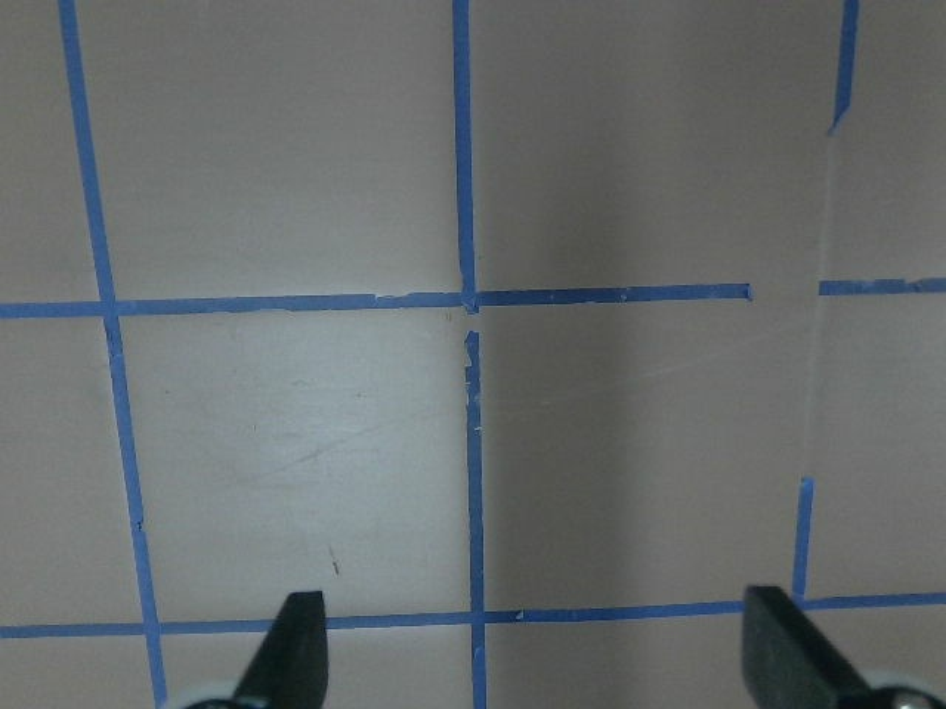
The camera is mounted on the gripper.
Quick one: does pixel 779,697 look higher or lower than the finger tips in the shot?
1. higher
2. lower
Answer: 2
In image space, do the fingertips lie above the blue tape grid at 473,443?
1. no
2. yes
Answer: 1
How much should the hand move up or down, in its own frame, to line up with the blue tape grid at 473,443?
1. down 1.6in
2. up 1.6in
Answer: 1
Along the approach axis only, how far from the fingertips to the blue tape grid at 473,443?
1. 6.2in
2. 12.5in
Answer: 2
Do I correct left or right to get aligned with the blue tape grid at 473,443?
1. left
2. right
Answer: 1
